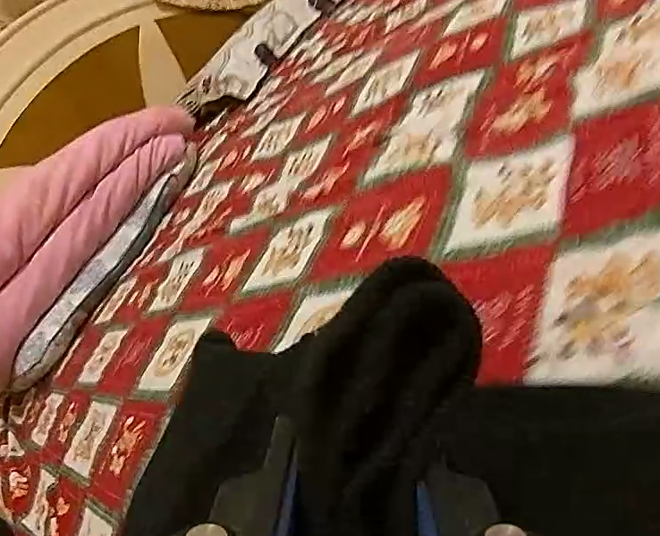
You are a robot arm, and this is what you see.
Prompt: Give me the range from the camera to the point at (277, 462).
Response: approximately 4.0 inches

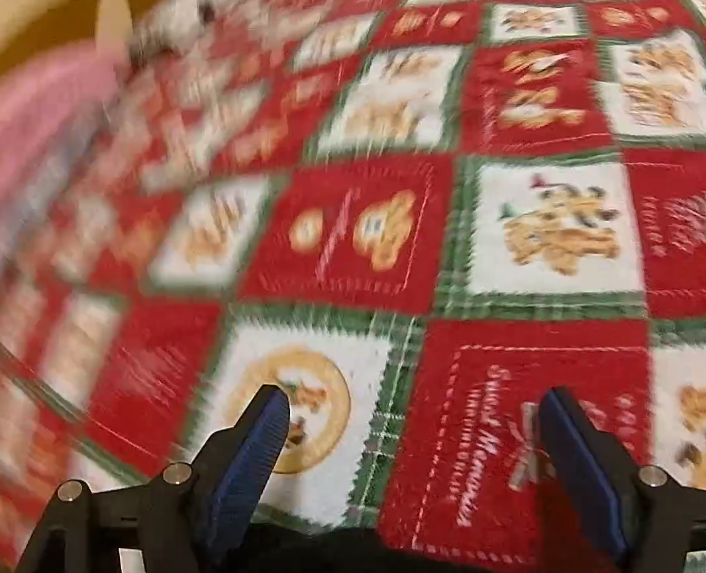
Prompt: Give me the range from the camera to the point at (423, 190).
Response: approximately 7.7 inches

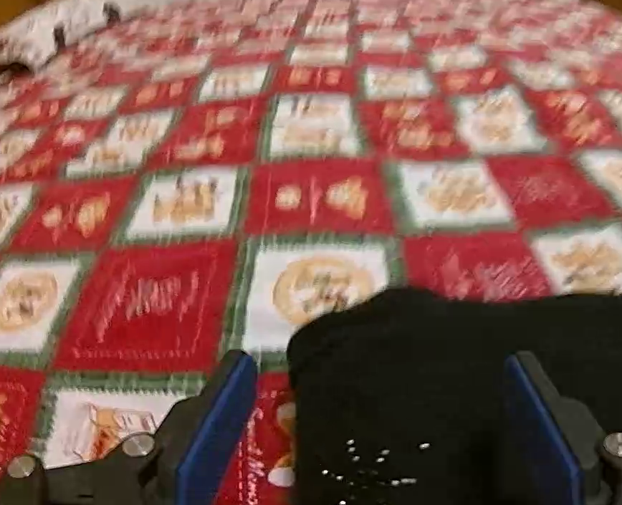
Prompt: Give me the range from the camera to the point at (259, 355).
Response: approximately 7.9 inches

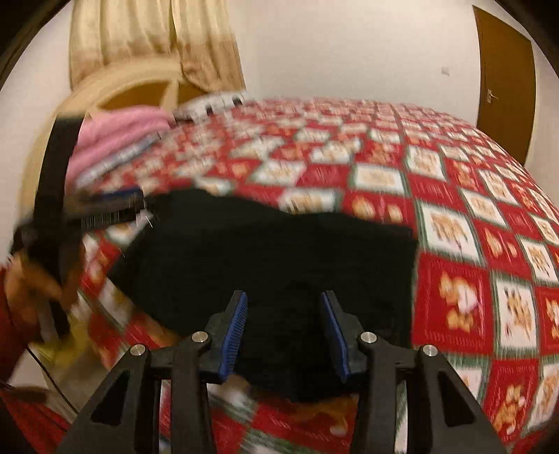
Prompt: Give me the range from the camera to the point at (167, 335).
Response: approximately 6.6 inches

